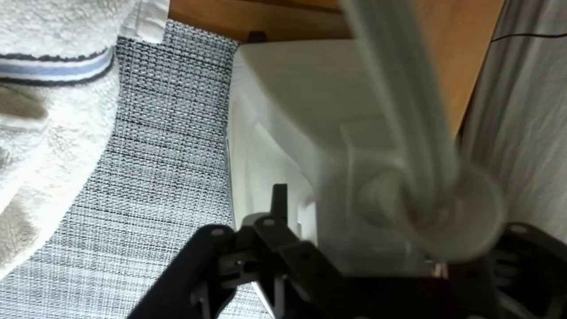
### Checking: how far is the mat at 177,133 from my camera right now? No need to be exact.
The mat at 177,133 appears at a camera distance of 20 centimeters.

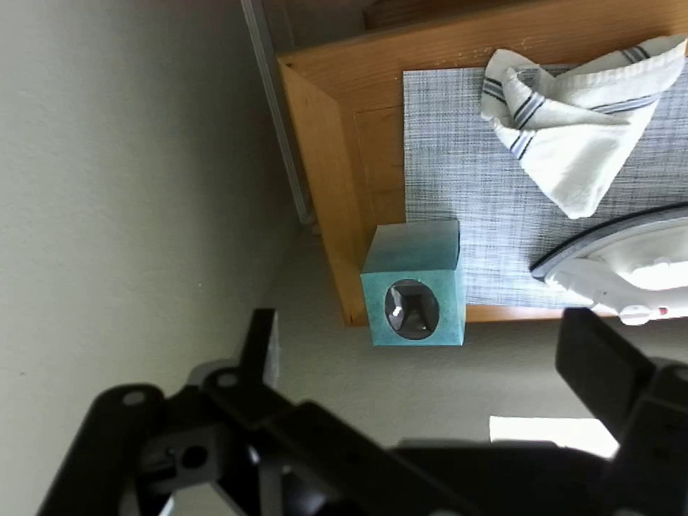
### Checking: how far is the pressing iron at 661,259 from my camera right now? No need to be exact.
The pressing iron at 661,259 appears at a camera distance of 62 centimeters.

